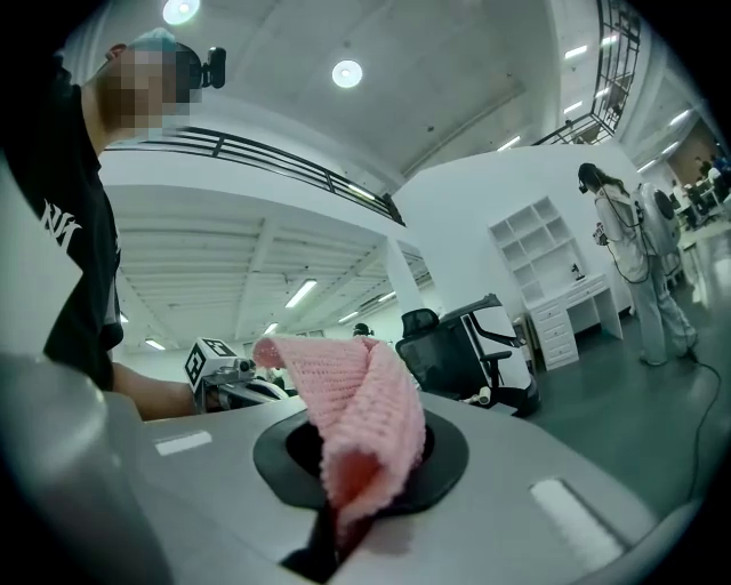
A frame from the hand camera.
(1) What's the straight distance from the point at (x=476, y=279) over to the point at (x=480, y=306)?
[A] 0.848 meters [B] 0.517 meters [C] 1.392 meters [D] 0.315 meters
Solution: C
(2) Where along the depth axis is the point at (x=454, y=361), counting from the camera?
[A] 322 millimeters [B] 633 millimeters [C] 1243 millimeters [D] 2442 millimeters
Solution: C
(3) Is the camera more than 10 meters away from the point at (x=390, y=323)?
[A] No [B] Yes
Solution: A
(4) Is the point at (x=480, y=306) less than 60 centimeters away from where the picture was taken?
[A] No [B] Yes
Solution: A
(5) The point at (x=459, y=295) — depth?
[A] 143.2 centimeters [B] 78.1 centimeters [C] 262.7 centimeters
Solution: C
